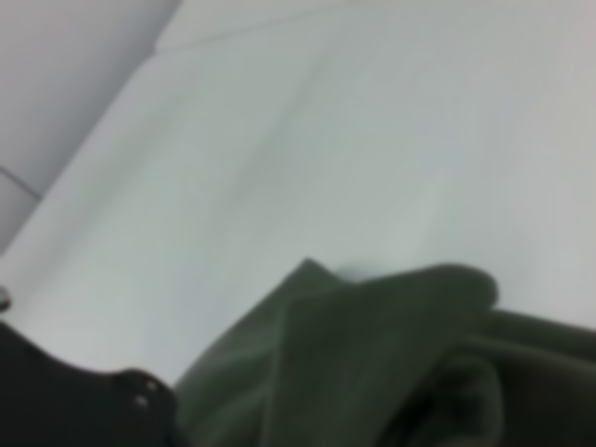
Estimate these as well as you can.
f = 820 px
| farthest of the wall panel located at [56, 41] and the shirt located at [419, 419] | The wall panel. |
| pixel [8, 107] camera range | 93.3 cm. |
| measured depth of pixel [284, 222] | 53.0 cm. |
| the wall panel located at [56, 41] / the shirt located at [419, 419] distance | 77.7 cm. |
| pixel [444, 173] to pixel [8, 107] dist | 64.1 cm. |
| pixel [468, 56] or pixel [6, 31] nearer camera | Pixel [468, 56]. |
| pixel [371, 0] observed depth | 64.8 cm. |
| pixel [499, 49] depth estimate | 49.1 cm. |
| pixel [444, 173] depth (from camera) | 45.2 cm. |
